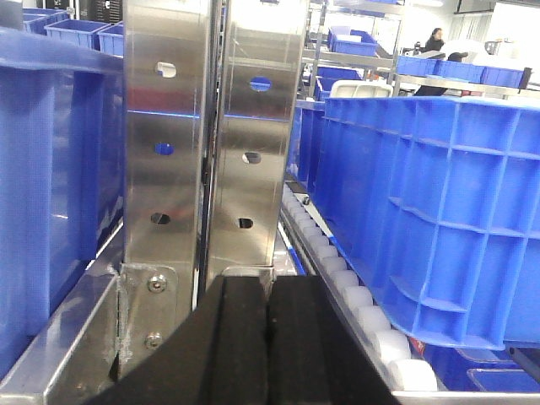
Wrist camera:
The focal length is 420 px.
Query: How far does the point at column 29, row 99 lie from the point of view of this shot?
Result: 7.9 inches
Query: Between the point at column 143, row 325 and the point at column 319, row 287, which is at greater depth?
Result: the point at column 143, row 325
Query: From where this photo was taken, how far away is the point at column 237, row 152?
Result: 10.8 inches
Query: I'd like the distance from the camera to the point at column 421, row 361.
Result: 11.7 inches
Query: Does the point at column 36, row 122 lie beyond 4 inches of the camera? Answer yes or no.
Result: yes
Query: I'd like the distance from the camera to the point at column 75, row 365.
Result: 9.1 inches
